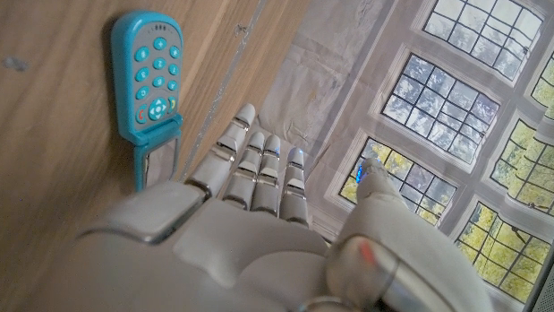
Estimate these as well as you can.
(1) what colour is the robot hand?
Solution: silvery grey
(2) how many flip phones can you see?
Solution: there's one flip phone.
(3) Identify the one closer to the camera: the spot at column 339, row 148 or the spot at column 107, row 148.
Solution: The spot at column 107, row 148.
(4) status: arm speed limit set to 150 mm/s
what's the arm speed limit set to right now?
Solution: the arm speed limit is set to 150 mm/s.
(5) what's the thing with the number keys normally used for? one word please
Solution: calling
